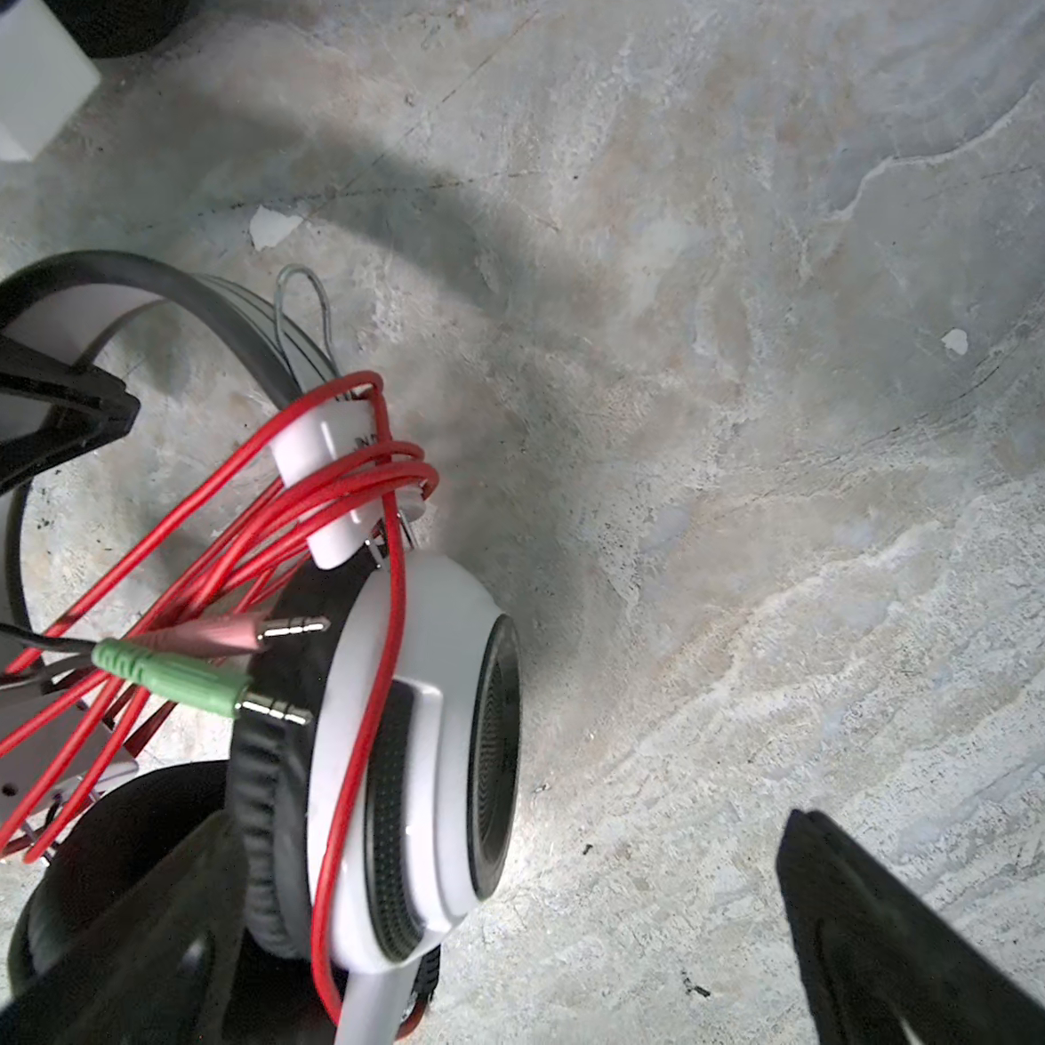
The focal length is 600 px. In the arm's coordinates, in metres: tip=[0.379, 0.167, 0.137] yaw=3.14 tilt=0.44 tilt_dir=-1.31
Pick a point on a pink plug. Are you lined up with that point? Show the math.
Pink plug: pixel (225, 636)
Going straight down, the gripper lands at: (550, 631)
Error right in the picture: about -0.068 m
Error up in the picture: about 0.020 m
Picture right, in the arm's axes = (cos(yaw), sin(yaw)) = (cos(3.14), sin(3.14)) = (-1.000, 0.002)
Picture up, in the arm's axes = (-sin(yaw), cos(yaw)) = (-0.002, -1.000)
Move = error right * picture right + error up * picture up = -0.068 * (-1.000, 0.002) + 0.020 * (-0.002, -1.000) = (0.068, -0.020) m
Goal = tip + move = (0.379, 0.167) + (0.068, -0.020) = (0.447, 0.147) m
Length of the move = sqrt(0.068^2 + (-0.020)^2) = 0.071 m
Lined up (within 0.02 m)? 0.071 >= 0.02, so no
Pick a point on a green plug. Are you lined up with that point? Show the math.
Green plug: pixel (172, 675)
Going straight down, the gripper lands at: (550, 631)
Error right in the picture: about -0.077 m
Error up in the picture: about 0.014 m, ignoring height (the point only appears below the landing spot because of the viewpoint)
Picture right, in the arm's axes = (cos(yaw), sin(yaw)) = (cos(3.14), sin(3.14)) = (-1.000, 0.002)
Picture up, in the arm's axes = (-sin(yaw), cos(yaw)) = (-0.002, -1.000)
Move = error right * picture right + error up * picture up = -0.077 * (-1.000, 0.002) + 0.014 * (-0.002, -1.000) = (0.077, -0.014) m
Goal = tip + move = (0.379, 0.167) + (0.077, -0.014) = (0.456, 0.153) m
Length of the move = sqrt(0.077^2 + (-0.014)^2) = 0.078 m
Lined up (within 0.02 m)? 0.078 >= 0.02, so no
